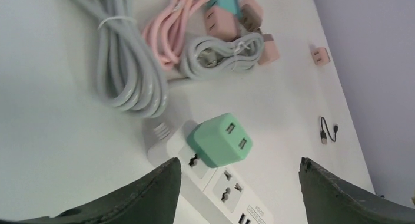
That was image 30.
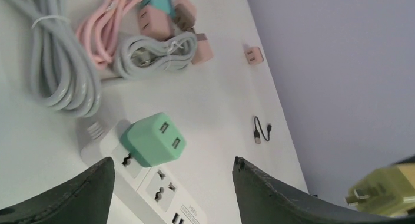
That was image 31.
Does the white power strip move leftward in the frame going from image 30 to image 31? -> Yes
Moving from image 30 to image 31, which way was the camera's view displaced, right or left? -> Right
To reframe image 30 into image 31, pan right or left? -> Right
